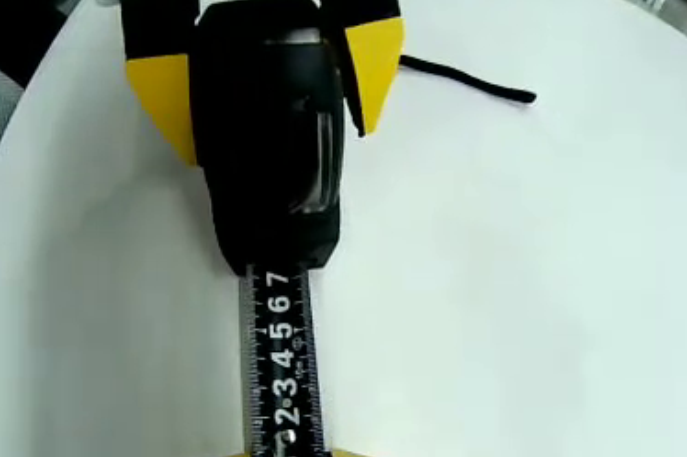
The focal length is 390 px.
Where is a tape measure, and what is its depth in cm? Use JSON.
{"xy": [285, 430], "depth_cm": 11.7}
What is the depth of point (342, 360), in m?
0.138
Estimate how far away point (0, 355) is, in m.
0.138
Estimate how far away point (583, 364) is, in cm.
13.3
